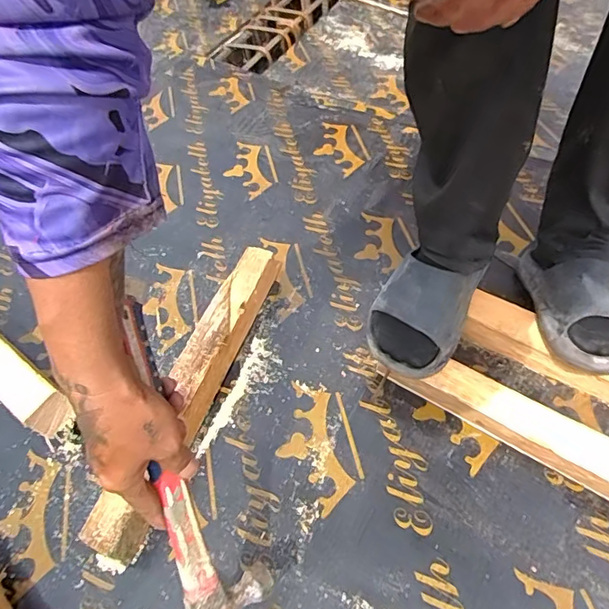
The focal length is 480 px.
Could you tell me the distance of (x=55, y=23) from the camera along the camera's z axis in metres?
0.211

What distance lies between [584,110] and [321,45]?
2.991 feet

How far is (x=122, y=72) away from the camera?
239mm

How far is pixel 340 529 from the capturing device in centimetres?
54.5

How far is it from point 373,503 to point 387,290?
0.254m

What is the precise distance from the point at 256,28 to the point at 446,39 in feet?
3.852

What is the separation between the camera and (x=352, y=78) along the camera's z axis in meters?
1.141

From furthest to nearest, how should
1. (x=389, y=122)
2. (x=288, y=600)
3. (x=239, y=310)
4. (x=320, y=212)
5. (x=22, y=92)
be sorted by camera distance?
(x=389, y=122) > (x=320, y=212) > (x=239, y=310) > (x=288, y=600) > (x=22, y=92)

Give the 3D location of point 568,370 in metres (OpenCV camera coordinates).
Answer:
(0.315, 0.079, 0.576)

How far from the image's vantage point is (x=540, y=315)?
588 millimetres

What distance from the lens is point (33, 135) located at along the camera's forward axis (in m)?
0.221

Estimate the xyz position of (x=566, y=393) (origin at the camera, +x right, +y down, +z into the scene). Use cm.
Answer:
(32.3, 11.0, 59.5)

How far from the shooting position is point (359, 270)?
75.4 centimetres

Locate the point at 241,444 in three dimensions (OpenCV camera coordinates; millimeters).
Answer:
(-80, 178, 616)

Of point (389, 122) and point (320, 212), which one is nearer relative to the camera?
point (320, 212)

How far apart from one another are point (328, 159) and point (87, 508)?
2.257 feet

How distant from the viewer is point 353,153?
91.4 centimetres

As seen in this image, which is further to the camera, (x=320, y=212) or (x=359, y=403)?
(x=320, y=212)

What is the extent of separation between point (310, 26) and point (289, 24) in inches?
2.36

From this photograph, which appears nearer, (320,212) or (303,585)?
(303,585)

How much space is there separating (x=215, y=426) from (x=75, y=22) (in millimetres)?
505

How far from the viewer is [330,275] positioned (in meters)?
0.756

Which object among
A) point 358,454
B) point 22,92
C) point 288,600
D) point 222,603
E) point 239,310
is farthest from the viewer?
point 239,310
